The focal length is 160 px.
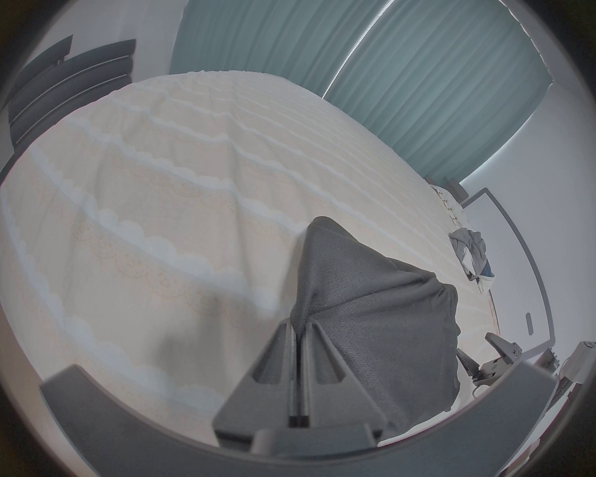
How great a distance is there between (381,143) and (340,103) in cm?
60.9

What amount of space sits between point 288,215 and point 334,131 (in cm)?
41.7

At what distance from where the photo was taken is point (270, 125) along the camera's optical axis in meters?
0.249

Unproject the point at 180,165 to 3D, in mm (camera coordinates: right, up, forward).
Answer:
(-111, 70, 125)

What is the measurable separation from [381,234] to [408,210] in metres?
0.225

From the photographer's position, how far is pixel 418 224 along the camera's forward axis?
1.185 ft

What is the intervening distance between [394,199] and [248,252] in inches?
14.66

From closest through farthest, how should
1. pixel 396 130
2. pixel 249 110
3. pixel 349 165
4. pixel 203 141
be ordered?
pixel 203 141 < pixel 249 110 < pixel 349 165 < pixel 396 130

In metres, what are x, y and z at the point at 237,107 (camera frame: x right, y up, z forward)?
(-0.110, 0.243, 0.237)

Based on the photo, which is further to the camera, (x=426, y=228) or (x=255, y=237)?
(x=426, y=228)

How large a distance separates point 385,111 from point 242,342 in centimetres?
168.6

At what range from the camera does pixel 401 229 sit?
11.17 inches

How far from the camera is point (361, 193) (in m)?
0.270

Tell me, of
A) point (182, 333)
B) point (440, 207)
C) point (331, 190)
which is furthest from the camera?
point (440, 207)

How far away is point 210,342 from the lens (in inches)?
3.02

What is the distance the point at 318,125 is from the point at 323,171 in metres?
0.245

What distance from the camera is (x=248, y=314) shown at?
9.7 centimetres

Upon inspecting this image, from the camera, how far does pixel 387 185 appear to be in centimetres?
37.8

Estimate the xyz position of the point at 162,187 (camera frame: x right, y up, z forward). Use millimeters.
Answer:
(-112, 43, 107)

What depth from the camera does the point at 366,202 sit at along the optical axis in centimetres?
26.2

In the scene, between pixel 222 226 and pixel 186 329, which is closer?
pixel 186 329

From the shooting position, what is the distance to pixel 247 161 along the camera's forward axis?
0.171 meters

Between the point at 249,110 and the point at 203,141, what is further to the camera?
the point at 249,110
